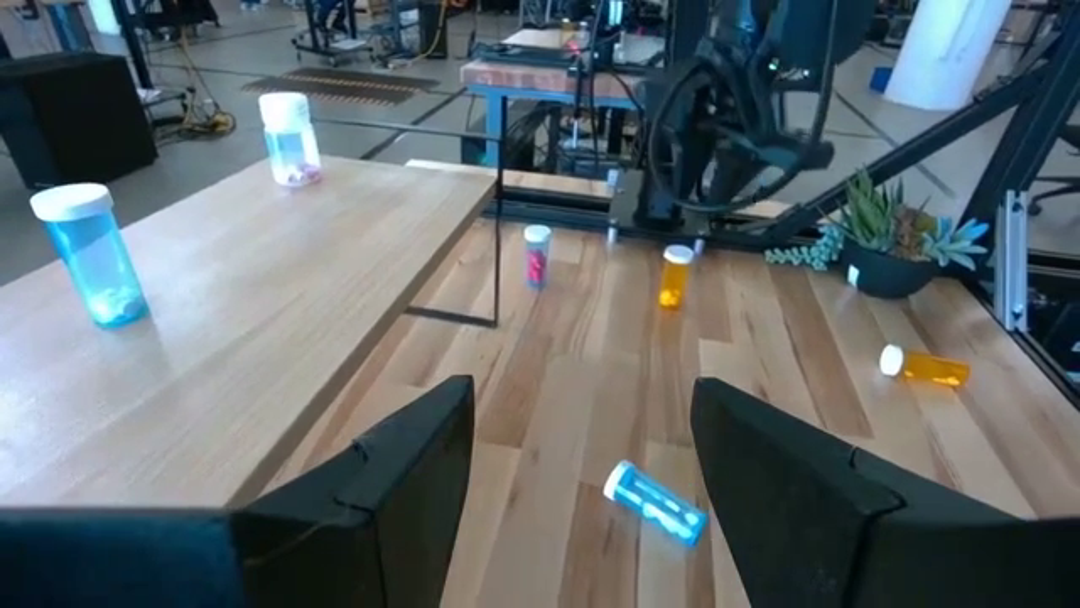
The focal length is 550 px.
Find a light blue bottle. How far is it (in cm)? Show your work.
Location: (631, 488)
Edges: (610, 474), (700, 529)
Size in the image = √((700 − 610)² + (529 − 474)²) = 105 px
Actual size ≈ 6.4 cm
Depth = focal length × actual size ÷ size in the image = 550 × 6.4 ÷ 105 = 33.5 cm
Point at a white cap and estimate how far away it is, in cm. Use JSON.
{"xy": [64, 203], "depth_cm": 22.5}
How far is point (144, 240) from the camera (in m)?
0.327
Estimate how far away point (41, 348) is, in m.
0.240
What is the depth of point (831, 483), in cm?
6.5
